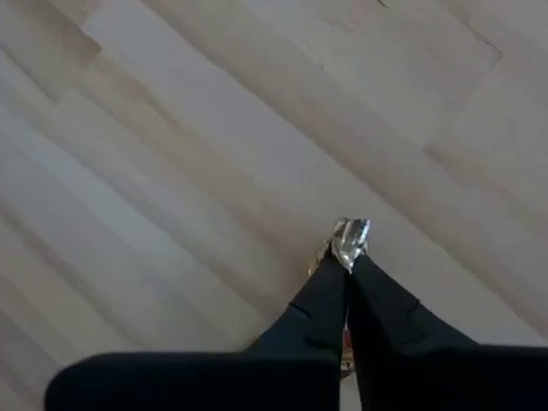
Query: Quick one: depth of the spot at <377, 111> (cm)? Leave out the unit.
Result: 12.8
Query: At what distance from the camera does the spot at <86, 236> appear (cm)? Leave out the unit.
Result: 13.5
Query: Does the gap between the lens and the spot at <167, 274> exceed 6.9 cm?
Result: yes
